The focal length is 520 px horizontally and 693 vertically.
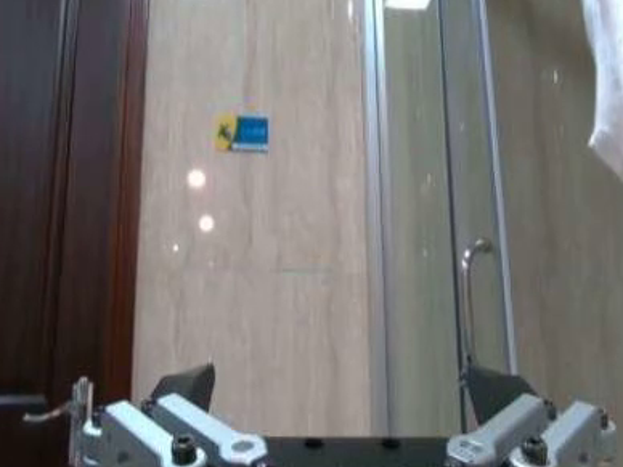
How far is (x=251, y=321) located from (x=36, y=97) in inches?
24.83

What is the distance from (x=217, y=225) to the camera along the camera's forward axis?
112.0cm

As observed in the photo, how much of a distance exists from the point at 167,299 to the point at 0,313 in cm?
36.2

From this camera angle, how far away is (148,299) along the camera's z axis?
1070 mm

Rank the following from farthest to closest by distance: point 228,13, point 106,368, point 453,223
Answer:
point 228,13 > point 106,368 > point 453,223

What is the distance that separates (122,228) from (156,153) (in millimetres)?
143

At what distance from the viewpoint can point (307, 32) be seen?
123.5 centimetres

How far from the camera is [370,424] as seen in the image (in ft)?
3.598

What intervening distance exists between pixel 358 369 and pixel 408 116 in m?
0.414

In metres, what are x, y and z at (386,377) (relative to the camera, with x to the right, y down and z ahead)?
(0.153, 0.220, 1.078)

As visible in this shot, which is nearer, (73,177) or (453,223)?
(453,223)

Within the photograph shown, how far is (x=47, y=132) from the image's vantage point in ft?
3.861

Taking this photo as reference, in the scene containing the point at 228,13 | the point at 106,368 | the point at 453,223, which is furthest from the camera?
the point at 228,13

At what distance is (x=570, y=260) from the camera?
1.257 metres

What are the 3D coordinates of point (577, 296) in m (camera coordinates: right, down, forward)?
(0.632, 0.111, 1.241)

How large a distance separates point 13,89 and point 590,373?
1.410m

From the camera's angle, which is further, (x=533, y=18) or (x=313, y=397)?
(x=533, y=18)

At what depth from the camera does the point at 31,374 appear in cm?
109.5

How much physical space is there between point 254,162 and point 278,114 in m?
0.104

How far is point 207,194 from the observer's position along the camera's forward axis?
1.127 metres

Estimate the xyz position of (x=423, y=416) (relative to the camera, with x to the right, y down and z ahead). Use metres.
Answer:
(0.196, 0.239, 0.923)

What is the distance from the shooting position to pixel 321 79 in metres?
1.222

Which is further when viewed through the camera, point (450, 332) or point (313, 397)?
point (313, 397)
